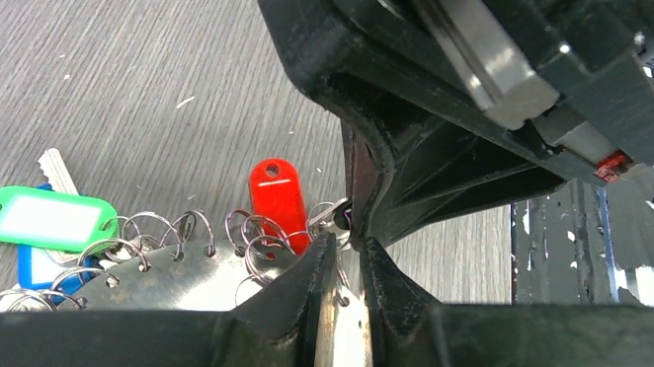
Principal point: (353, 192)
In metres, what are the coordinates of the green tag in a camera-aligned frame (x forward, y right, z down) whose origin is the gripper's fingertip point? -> (0.003, -0.118, -0.010)
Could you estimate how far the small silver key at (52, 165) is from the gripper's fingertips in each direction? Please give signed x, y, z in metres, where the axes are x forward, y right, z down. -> (0.020, -0.118, -0.029)
